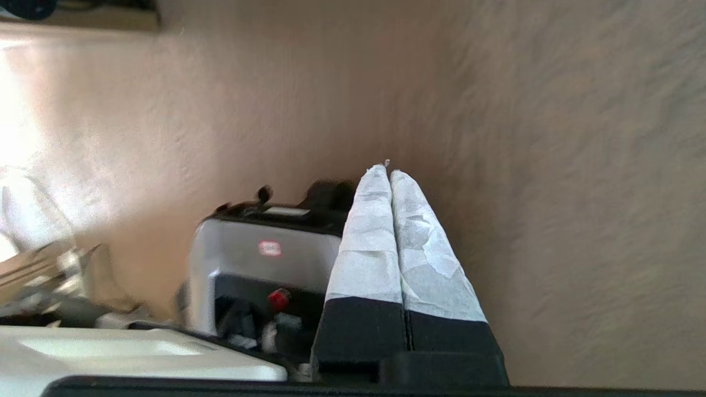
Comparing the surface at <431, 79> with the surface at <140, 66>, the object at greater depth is the surface at <140, 66>.
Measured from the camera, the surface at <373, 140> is 66.1 cm away.
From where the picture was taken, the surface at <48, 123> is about 102.2 cm away.
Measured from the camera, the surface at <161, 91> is 82.4 cm away.
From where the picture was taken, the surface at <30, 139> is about 108.0 cm away.
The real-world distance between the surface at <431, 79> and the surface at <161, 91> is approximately 62.9 cm.
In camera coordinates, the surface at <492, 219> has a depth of 62.3 cm.
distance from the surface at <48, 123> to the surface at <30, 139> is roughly 12.8 cm
